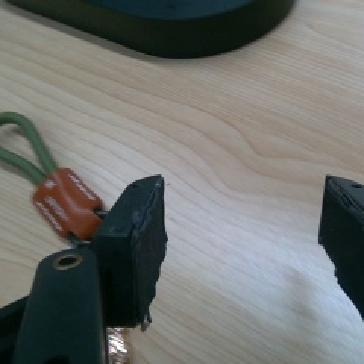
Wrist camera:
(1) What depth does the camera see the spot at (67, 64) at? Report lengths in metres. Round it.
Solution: 0.24
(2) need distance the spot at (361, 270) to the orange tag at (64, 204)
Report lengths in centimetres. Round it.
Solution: 14
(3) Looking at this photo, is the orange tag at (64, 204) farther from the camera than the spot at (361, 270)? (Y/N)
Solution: Y
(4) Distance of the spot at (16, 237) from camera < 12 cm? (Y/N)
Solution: N
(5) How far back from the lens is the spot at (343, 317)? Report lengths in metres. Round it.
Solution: 0.13
